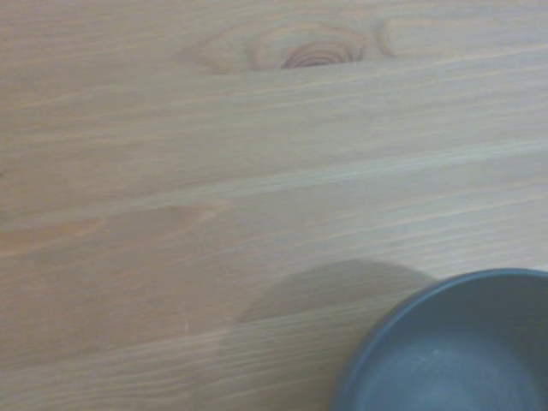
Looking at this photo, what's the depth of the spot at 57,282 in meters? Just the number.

0.184

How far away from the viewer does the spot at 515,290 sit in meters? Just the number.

0.174

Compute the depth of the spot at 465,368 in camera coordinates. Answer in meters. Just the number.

0.197

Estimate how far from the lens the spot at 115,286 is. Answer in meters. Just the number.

0.187

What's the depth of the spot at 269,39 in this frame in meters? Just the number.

0.211

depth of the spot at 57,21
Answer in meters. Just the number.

0.195

